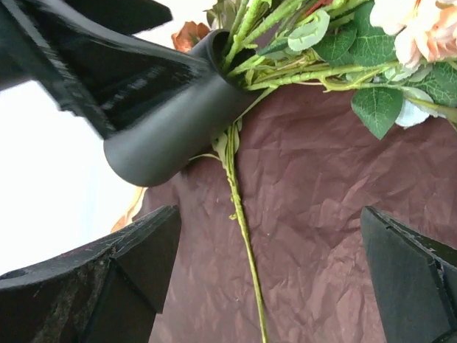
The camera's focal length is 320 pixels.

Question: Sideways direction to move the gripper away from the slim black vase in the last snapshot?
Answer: right

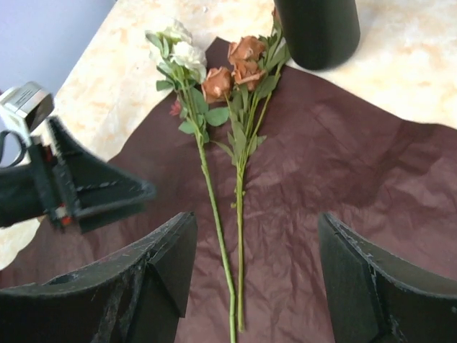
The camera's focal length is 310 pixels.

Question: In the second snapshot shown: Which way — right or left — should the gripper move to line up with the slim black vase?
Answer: right

